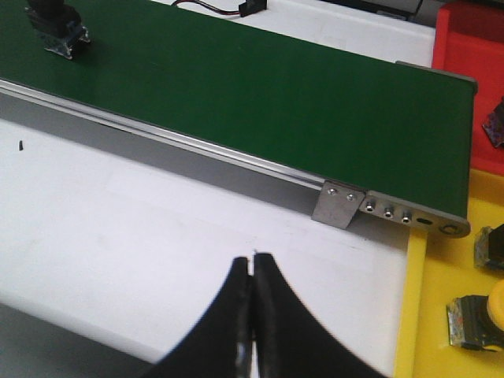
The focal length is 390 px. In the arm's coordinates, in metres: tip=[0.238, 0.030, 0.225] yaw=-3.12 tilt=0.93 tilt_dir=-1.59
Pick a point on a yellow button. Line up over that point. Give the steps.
Yellow button: pixel (496, 298)
Going straight down, the gripper lands at: (246, 375)
Offset right in the image ≈ 0.164 m
Offset up in the image ≈ 0.036 m
Image right, in the arm's axes = (cos(yaw), sin(yaw)) = (cos(-3.12), sin(-3.12)) = (-1.000, -0.022)
Image up, in the arm's axes = (-sin(yaw), cos(yaw)) = (0.022, -1.000)
Move = offset right * image right + offset up * image up = 0.164 * (-1.000, -0.022) + 0.036 * (0.022, -1.000) = (-0.163, -0.040) m
Goal = tip + move = (0.238, 0.030) + (-0.163, -0.040) = (0.075, -0.010) m
Distance to move = sqrt((-0.163)^2 + (-0.040)^2) = 0.168 m
Lined up before moving (within 0.02 m)? 0.168 >= 0.02, so no
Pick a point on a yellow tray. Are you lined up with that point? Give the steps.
Yellow tray: pixel (442, 273)
Going straight down, the gripper lands at: (246, 375)
Offset right in the image ≈ 0.172 m
Offset up in the image ≈ 0.079 m
Image right, in the arm's axes = (cos(yaw), sin(yaw)) = (cos(-3.12), sin(-3.12)) = (-1.000, -0.022)
Image up, in the arm's axes = (-sin(yaw), cos(yaw)) = (0.022, -1.000)
Move = offset right * image right + offset up * image up = 0.172 * (-1.000, -0.022) + 0.079 * (0.022, -1.000) = (-0.170, -0.083) m
Goal = tip + move = (0.238, 0.030) + (-0.170, -0.083) = (0.068, -0.053) m
Distance to move = sqrt((-0.170)^2 + (-0.083)^2) = 0.189 m
Lined up (within 0.02 m)? 0.189 >= 0.02, so no
